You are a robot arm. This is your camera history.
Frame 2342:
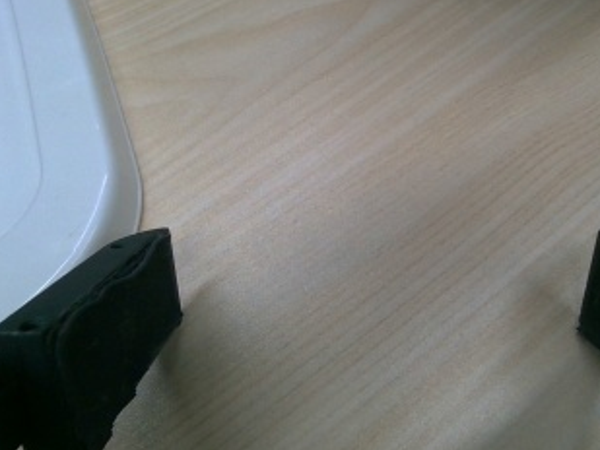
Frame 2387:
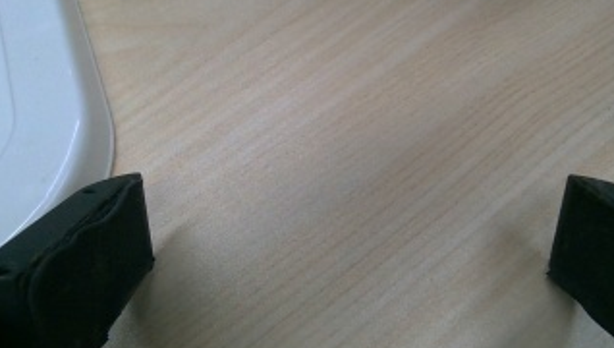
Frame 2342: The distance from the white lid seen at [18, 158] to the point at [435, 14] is 13.6 cm.
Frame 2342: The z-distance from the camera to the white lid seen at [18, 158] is 12.3 cm.
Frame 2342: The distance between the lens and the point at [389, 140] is 12.1 cm.
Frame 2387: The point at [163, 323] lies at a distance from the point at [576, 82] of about 13.0 cm.
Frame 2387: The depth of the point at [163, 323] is 9.6 cm.
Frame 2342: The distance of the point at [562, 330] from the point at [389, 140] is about 6.7 cm.
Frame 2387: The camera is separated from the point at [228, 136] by 11.6 cm.
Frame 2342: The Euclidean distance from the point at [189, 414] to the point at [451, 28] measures 13.9 cm.
